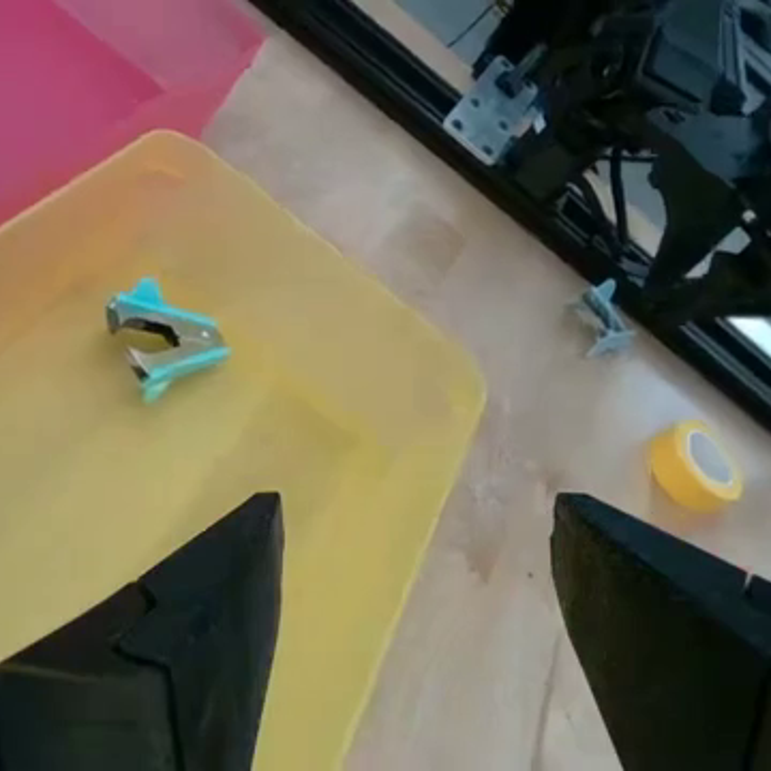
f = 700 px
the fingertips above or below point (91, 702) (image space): above
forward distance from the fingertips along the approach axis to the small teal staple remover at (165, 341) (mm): 209
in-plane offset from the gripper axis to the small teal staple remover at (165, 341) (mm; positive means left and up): [+94, -30]
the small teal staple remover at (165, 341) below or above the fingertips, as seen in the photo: above
